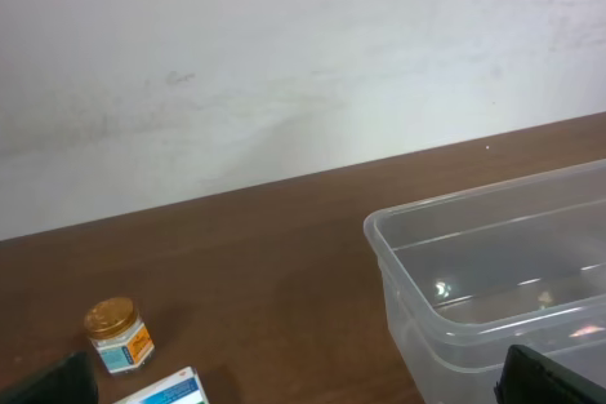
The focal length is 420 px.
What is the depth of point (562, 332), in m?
0.204
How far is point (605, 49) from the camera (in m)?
0.632
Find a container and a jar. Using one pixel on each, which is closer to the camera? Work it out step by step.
Container: pixel (553, 261), depth ≈ 34.7 cm
Jar: pixel (112, 323), depth ≈ 31.4 cm
Comparison: 31.4 < 34.7
Closer: jar
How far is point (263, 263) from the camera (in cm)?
44.1
